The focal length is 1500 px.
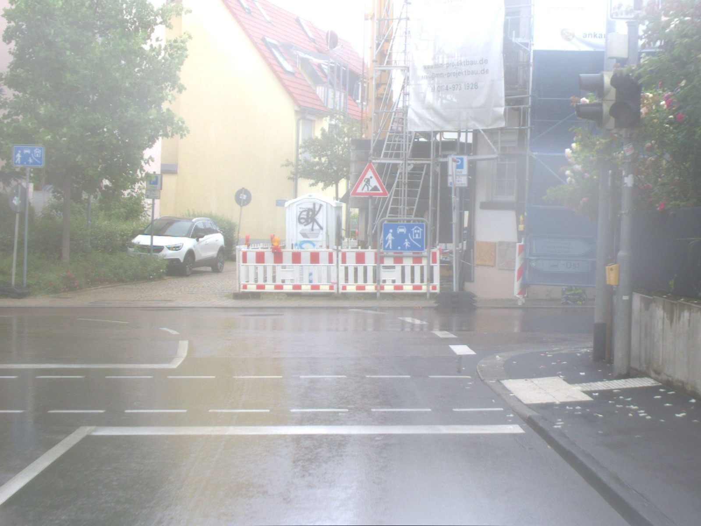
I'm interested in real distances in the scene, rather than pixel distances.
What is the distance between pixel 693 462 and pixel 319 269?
22.8 metres

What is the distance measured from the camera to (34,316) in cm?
3309

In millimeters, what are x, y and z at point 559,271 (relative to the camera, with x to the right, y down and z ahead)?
(4256, 170, 30506)

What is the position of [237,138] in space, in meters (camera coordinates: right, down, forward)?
(-4.36, -4.76, 57.87)

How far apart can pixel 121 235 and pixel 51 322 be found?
730cm

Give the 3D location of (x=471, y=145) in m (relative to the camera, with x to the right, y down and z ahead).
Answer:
(2.59, -2.50, 32.16)

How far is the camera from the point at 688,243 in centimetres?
1394

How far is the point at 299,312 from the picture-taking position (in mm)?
31983

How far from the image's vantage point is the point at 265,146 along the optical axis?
57641mm

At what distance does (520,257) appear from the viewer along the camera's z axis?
103 ft

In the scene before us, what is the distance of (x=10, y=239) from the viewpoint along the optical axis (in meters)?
35.2

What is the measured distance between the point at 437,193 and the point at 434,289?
5.24m

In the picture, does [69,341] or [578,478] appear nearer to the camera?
[578,478]

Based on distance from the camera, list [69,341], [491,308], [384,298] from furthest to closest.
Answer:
[69,341] > [384,298] > [491,308]

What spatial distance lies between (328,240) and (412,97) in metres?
4.04

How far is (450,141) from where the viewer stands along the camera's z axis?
35.0m

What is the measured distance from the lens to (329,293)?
31.8 metres

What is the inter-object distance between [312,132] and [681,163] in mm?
41987

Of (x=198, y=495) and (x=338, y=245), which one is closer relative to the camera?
(x=198, y=495)

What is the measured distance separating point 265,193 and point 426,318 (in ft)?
106

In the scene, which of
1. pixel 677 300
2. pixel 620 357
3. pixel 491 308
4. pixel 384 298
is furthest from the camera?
pixel 384 298

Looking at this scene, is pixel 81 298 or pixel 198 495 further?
pixel 81 298

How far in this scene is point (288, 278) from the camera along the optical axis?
3203cm
